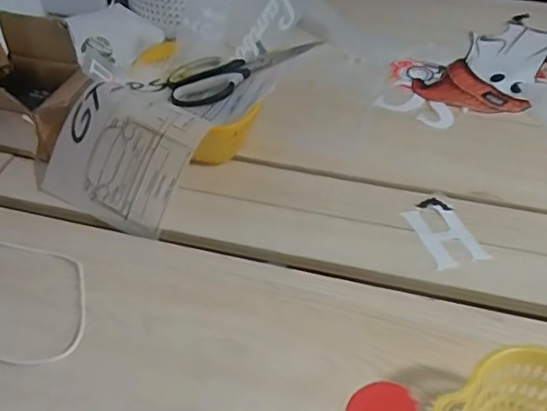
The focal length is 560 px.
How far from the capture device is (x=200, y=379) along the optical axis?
0.43m

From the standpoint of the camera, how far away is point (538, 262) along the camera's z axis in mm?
537

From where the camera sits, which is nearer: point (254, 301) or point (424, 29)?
point (254, 301)

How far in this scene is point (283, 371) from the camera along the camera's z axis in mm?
442

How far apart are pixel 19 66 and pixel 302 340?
49.9 centimetres

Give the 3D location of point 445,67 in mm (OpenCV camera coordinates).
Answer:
(247, -197, 811)

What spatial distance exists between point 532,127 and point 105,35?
60.4 cm

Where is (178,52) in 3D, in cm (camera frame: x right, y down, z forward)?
(-12.0, -19.3, 71.2)

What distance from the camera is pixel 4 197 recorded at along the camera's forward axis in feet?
1.98

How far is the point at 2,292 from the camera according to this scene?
49.3cm

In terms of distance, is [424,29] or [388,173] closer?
[388,173]

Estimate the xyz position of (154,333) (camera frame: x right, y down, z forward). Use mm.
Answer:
(-99, 106, 466)

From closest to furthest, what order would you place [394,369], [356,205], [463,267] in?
[394,369] → [463,267] → [356,205]

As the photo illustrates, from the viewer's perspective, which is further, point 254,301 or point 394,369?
point 254,301

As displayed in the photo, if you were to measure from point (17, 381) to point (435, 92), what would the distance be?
604 millimetres

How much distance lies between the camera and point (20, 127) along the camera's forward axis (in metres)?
0.64

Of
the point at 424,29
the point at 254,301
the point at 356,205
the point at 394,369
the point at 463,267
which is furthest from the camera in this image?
the point at 424,29

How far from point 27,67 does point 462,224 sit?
0.55m

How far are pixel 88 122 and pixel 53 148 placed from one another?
48 mm

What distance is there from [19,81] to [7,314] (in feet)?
1.13

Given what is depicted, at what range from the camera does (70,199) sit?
575mm

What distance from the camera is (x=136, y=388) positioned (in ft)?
1.40

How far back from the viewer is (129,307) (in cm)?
48.7
